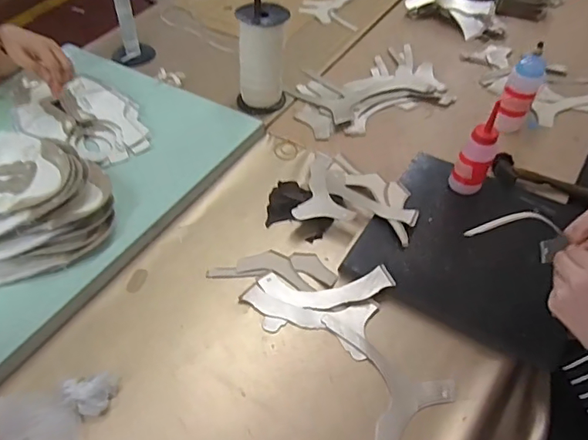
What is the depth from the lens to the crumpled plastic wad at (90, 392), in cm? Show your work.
Opposite edges: (61, 389), (118, 389)
True span across the view ≈ 7.1 cm
Apparent span = 118 - 61 = 57 px
Focal length ≈ 480 px
Distance = focal length · true span / apparent span = 480 · 7.1 / 57 = 59.8 cm
